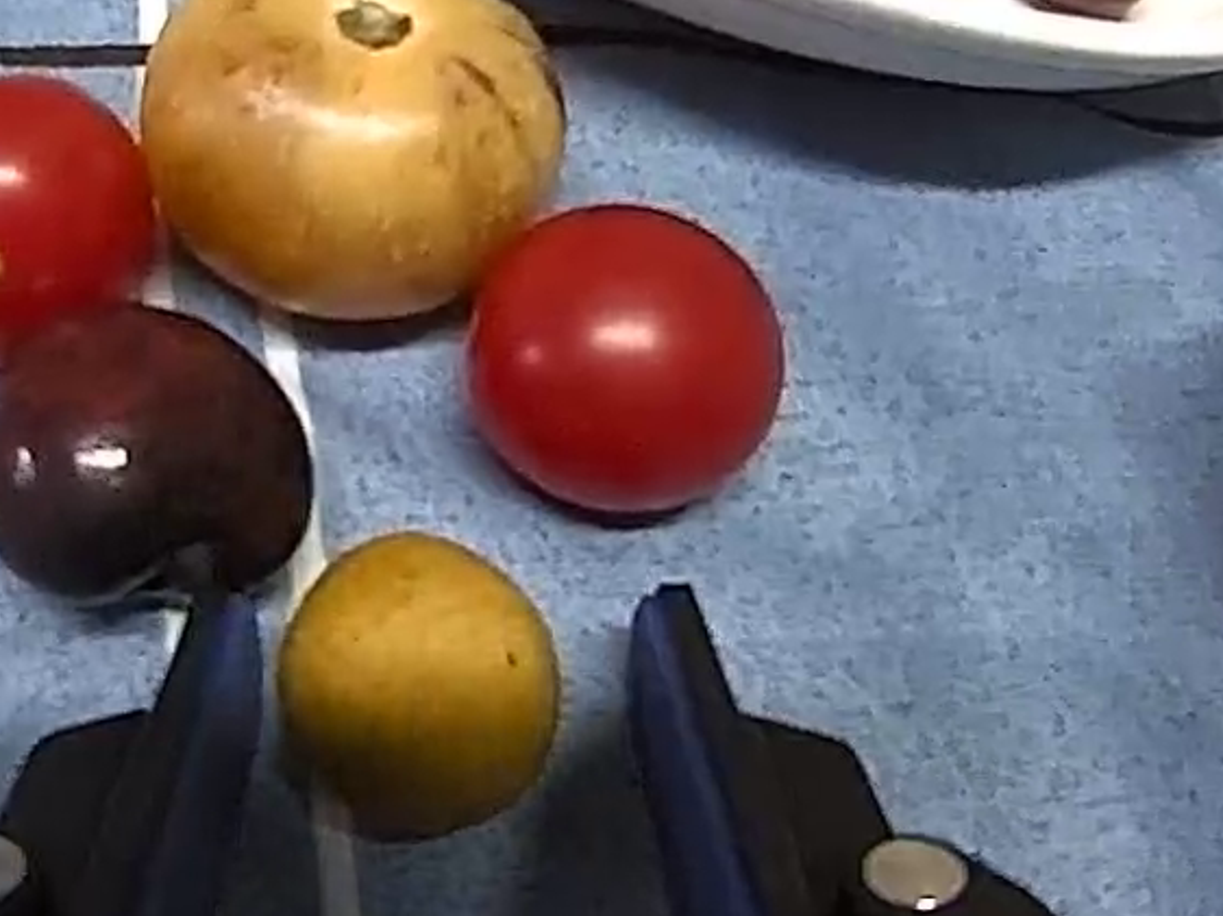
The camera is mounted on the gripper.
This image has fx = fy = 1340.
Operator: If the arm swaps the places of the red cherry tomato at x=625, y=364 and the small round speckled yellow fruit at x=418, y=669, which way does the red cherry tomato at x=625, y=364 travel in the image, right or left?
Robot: Left.
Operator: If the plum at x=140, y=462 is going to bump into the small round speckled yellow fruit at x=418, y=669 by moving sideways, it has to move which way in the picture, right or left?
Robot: Right.
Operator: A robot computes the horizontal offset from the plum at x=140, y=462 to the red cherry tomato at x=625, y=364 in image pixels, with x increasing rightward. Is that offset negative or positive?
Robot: Positive.
